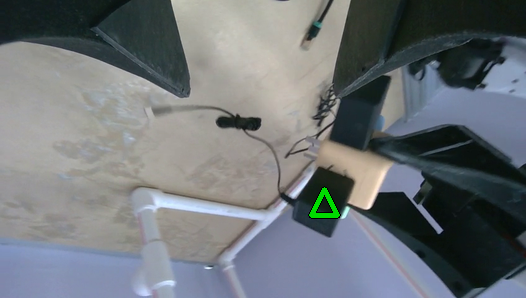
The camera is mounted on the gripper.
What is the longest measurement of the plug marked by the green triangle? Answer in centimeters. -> About 5.1 cm.
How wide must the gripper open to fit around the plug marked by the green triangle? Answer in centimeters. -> About 3.5 cm.
